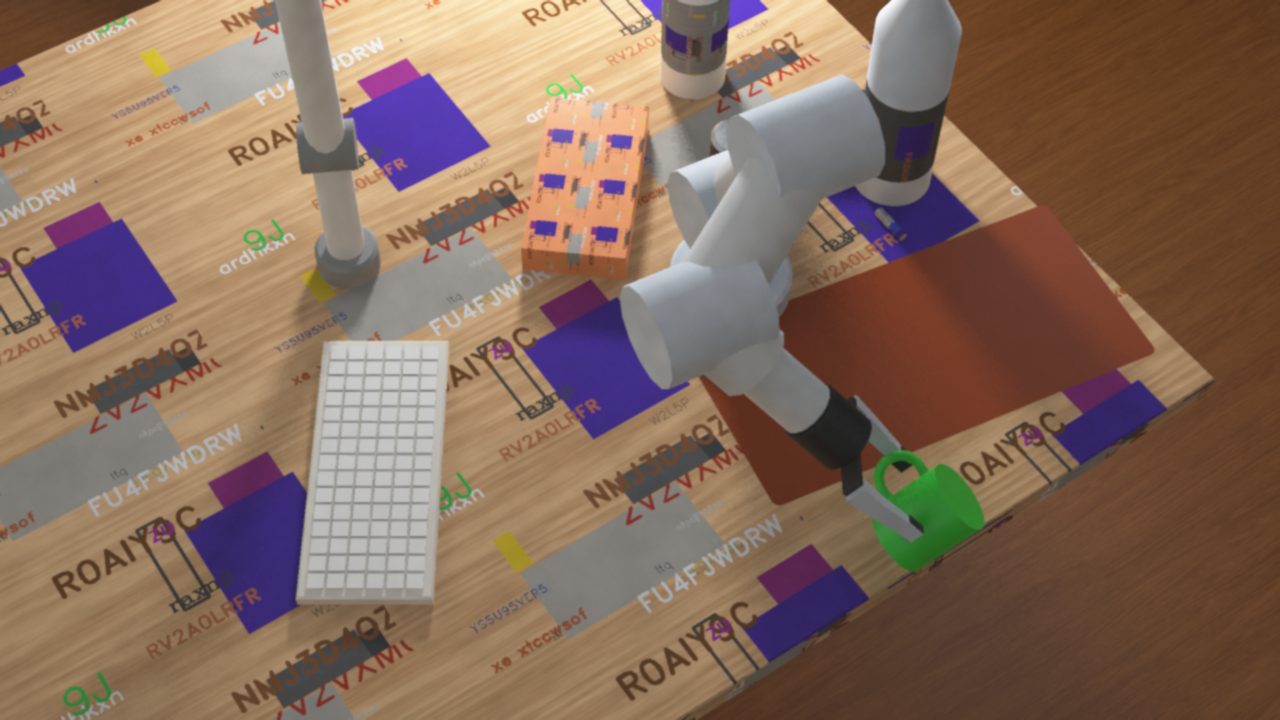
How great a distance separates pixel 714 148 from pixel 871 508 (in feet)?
1.520

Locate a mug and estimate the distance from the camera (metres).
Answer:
[931, 508], 1.764 metres

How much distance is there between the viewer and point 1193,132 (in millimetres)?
3287

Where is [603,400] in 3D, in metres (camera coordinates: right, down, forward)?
(-0.038, 0.042, 1.961)

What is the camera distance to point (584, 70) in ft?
7.298

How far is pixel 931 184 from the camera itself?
2.132 metres

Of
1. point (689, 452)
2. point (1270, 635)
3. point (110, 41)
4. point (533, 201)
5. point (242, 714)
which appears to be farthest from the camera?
point (1270, 635)

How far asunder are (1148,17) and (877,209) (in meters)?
1.565

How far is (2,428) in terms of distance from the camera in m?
1.932

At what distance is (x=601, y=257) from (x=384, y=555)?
1.331 ft

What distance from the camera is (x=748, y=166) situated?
5.550ft

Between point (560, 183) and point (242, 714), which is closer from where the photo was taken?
point (242, 714)

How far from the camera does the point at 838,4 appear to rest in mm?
3452

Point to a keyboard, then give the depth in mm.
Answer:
(375, 475), 1890 mm

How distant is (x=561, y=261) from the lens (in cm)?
203.6

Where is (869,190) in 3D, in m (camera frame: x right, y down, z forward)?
(0.254, -0.188, 2.108)

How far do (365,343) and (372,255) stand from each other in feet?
0.336

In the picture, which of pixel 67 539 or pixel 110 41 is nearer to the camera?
pixel 67 539

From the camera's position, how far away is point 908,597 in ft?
9.075
